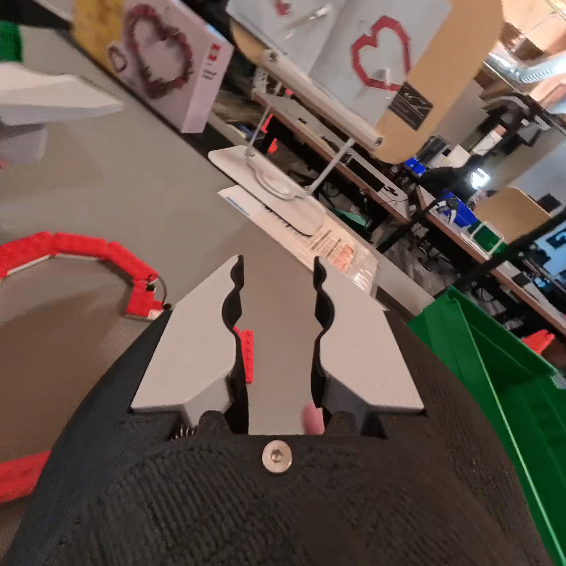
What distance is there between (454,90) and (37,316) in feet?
1.887

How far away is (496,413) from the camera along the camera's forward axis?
0.692ft

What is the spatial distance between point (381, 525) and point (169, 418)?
0.048m

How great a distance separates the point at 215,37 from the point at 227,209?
0.237m

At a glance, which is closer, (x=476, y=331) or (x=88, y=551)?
(x=88, y=551)

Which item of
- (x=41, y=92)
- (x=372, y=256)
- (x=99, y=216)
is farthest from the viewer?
(x=372, y=256)

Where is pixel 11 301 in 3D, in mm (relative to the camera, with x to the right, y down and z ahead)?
(-175, 12, 162)

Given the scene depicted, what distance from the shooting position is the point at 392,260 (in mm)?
3043

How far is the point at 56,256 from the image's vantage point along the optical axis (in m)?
0.192

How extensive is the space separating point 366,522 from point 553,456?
462 mm

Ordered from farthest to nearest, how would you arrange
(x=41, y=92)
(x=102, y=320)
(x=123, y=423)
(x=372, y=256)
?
(x=372, y=256) → (x=102, y=320) → (x=41, y=92) → (x=123, y=423)

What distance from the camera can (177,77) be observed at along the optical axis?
1.248ft

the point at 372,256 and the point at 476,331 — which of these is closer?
the point at 476,331

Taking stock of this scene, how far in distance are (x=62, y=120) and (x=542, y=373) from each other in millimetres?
723

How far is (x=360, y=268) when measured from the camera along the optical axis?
0.468 meters

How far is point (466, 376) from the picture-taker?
255 mm

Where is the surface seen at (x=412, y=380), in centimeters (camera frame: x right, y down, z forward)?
(3.5, 2.6, 6.9)

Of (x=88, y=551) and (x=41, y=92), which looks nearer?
(x=88, y=551)

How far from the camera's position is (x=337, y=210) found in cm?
223.9

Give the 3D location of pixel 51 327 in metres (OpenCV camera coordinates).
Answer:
(-0.152, 0.029, 0.165)

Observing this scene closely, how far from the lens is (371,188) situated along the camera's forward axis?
1.494 m

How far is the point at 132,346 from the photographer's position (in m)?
0.079

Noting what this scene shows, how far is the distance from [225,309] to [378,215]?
1.812 m
